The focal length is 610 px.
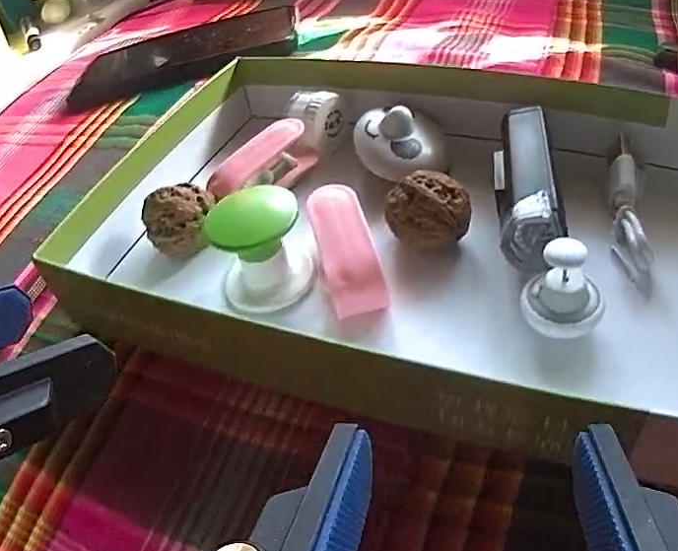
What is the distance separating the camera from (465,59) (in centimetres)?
31.4

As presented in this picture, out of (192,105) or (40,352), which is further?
(192,105)

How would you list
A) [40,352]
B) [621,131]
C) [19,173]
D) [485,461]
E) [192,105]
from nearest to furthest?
[40,352] < [485,461] < [621,131] < [192,105] < [19,173]

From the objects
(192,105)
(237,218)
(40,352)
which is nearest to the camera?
(40,352)

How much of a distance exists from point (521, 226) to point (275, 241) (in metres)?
0.080

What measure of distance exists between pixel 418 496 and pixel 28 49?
0.569 meters

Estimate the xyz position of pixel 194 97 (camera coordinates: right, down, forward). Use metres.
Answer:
(-0.068, -0.080, 0.264)

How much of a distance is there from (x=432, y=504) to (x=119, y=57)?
0.375 meters

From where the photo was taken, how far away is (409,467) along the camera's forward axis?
16.1 cm

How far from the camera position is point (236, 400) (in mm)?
188

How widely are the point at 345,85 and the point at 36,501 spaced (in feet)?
0.693

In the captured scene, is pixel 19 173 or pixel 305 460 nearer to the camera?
pixel 305 460

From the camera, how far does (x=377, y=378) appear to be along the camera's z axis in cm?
15.2

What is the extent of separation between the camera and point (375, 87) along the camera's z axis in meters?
0.261

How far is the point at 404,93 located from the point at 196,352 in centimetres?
14.4

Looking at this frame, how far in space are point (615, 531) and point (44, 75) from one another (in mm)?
511

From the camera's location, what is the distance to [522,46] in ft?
1.057

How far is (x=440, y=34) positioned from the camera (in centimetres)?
35.0

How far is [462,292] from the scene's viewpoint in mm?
199

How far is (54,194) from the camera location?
303 mm

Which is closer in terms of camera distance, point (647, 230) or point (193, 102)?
point (647, 230)

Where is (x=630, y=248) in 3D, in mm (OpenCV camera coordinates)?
(99, -10, 190)

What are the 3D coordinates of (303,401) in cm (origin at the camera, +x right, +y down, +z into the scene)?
(-1.2, 3.8, 18.3)
